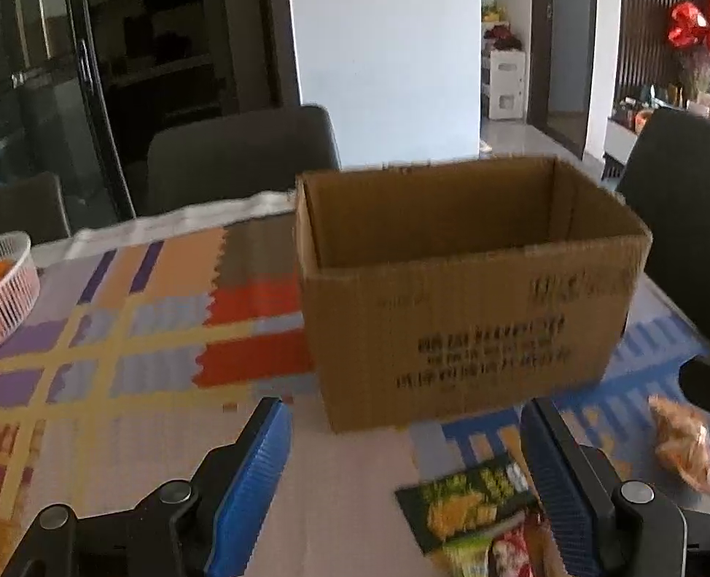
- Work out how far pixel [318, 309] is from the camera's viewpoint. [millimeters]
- About 256 millimeters.
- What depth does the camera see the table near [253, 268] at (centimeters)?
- 54.3 centimeters or so.
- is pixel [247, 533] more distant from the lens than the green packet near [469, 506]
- no
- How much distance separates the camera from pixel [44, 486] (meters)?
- The depth is 0.302 meters.
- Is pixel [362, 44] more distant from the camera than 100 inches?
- no
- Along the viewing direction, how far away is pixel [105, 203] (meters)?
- I'd say 1.588 meters.
